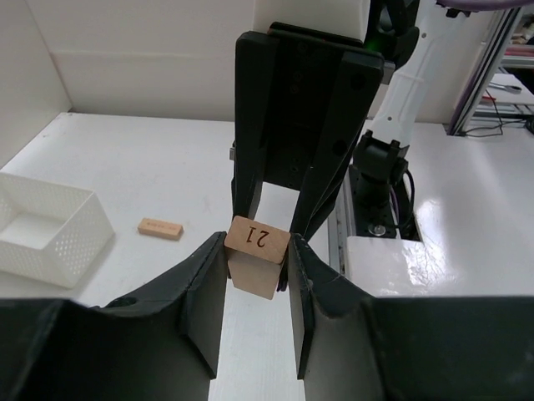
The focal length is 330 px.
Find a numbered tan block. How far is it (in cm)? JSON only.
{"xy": [256, 246], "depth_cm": 13.1}
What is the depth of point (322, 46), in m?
0.16
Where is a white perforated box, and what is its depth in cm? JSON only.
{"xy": [48, 220], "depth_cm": 58.7}
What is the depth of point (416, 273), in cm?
53.1
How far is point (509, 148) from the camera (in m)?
0.79
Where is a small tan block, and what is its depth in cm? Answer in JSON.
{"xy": [151, 227], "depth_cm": 56.8}
